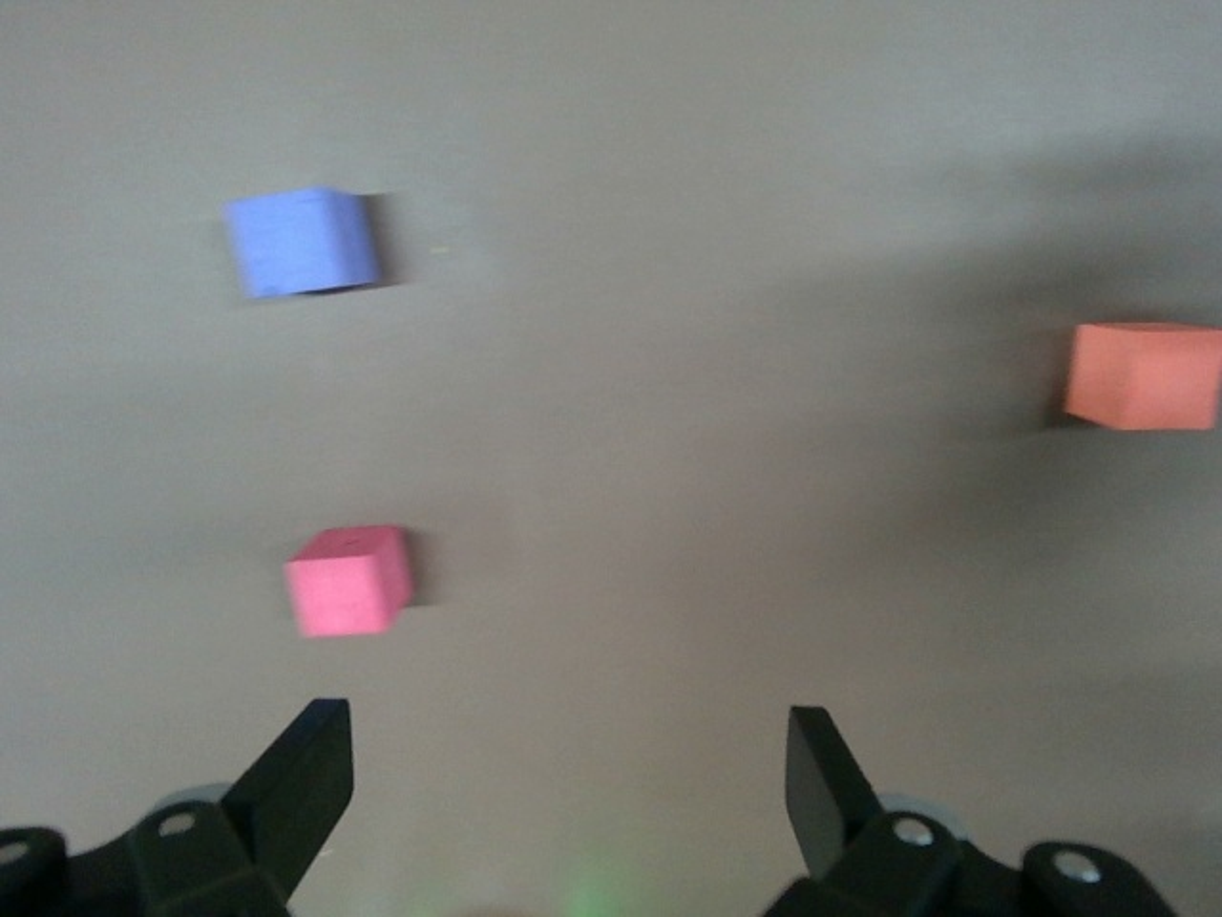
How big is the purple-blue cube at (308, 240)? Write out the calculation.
True size ≈ 8.8 cm
Endpoints: (233, 253), (370, 231)
Size in pixels = sqrt((370 - 233)^2 + (253 - 231)^2) = 139 px
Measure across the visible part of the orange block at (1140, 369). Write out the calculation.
True size ≈ 6.8 cm
Endpoints: (1140, 323), (1140, 430)
Size in pixels = 430 - 323 = 107 px
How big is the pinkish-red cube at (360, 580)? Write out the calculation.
True size ≈ 9.0 cm
Endpoints: (288, 586), (413, 576)
Size in pixels = sqrt((413 - 288)^2 + (586 - 576)^2) = 125 px
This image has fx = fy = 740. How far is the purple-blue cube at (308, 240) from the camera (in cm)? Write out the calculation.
Depth = focal length * true size / size in pixels = 740 * 8.8 / 139 = 46.8 cm
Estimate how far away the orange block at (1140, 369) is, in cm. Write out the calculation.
Depth = focal length * true size / size in pixels = 740 * 6.8 / 107 = 47.0 cm
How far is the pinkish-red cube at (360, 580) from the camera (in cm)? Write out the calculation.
Depth = focal length * true size / size in pixels = 740 * 9.0 / 125 = 53.3 cm
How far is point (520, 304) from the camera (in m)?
0.515
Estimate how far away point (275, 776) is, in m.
0.118
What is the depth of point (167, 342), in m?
0.529
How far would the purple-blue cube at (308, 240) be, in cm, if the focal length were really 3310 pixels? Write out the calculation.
Depth = focal length * true size / size in pixels = 3310 * 8.8 / 139 = 209.6 cm
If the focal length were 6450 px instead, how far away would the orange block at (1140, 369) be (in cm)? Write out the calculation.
Depth = focal length * true size / size in pixels = 6450 * 6.8 / 107 = 409.9 cm
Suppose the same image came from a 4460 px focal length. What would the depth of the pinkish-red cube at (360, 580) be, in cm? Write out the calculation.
Depth = focal length * true size / size in pixels = 4460 * 9.0 / 125 = 321.1 cm
